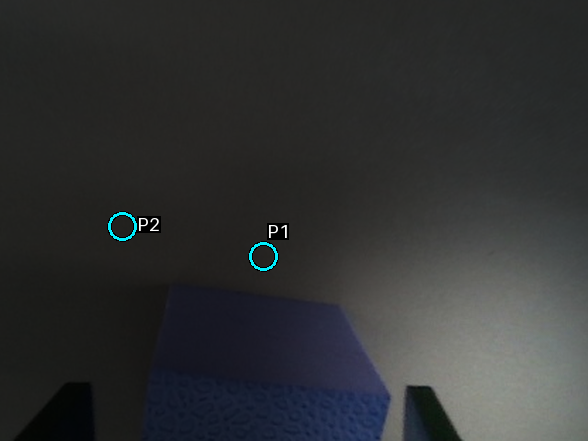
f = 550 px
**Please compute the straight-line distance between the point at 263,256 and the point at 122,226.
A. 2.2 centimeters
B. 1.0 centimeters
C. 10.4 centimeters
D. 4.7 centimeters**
D. 4.7 centimeters

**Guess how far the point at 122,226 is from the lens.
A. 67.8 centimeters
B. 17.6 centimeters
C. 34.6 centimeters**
B. 17.6 centimeters

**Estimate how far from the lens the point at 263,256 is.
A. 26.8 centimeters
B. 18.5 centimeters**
B. 18.5 centimeters

